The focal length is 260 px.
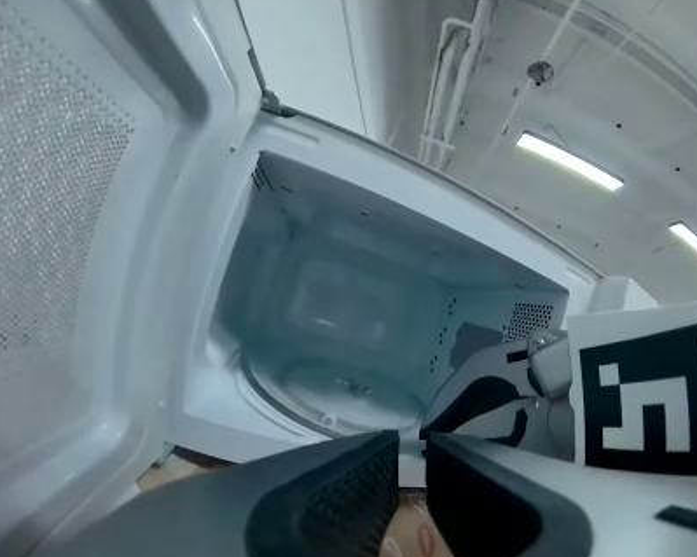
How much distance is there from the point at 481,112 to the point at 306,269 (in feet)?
12.147

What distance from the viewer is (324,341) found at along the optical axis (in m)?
0.426

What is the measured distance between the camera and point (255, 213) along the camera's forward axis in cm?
22.4

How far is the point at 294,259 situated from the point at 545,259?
340 mm

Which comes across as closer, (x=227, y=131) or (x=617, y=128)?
(x=227, y=131)

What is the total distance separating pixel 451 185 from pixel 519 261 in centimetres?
8.0

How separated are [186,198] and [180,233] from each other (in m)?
0.017

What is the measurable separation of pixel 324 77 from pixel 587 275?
1496 mm

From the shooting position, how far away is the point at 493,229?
0.572ft

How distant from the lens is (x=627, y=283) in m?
0.156

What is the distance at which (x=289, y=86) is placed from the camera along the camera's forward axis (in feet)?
3.380

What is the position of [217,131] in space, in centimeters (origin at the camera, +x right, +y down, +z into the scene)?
(-6.5, -7.0, 12.0)

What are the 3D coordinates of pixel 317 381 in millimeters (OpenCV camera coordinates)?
(-39, 115, 288)

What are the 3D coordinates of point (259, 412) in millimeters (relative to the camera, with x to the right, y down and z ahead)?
(-71, 99, 187)

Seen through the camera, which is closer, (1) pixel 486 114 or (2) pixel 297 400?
(2) pixel 297 400

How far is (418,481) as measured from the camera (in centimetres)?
16.8

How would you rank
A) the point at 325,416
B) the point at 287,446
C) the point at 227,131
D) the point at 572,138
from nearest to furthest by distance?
the point at 227,131 < the point at 287,446 < the point at 325,416 < the point at 572,138

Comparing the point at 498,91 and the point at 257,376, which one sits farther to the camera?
the point at 498,91

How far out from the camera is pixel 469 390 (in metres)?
0.153

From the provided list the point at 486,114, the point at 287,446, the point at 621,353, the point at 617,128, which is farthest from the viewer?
the point at 486,114

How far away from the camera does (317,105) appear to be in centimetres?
129.9

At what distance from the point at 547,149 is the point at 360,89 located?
2.019 meters

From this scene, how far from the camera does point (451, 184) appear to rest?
17.1 centimetres
